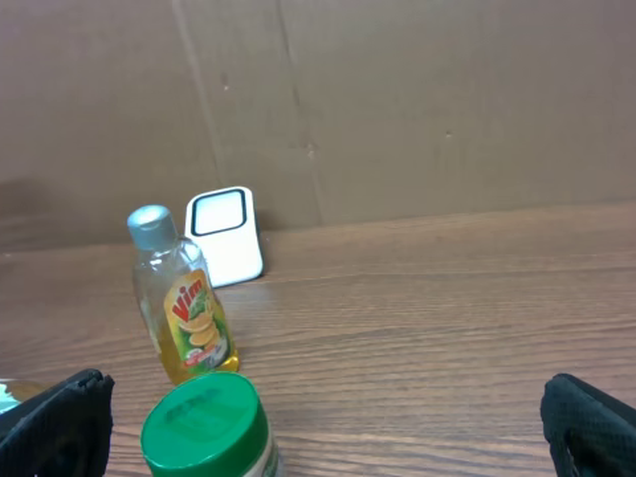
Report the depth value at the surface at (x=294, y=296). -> ~49.4 cm
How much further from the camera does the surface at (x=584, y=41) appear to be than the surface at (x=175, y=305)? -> ~13.9 cm
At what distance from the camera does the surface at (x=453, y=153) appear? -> ~57.0 cm
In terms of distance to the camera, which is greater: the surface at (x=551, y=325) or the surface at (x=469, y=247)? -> the surface at (x=469, y=247)
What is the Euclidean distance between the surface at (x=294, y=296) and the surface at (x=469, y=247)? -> ~21.9 cm
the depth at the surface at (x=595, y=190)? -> ~54.6 cm
